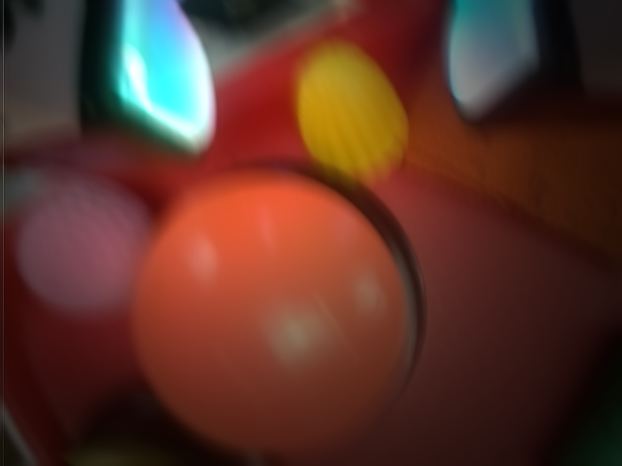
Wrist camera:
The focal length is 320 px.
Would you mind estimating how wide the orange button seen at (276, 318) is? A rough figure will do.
About 7 centimeters.

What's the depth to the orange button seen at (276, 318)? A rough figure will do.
It's about 7 centimeters away.

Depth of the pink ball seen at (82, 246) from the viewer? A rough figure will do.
Close to 8 centimeters.

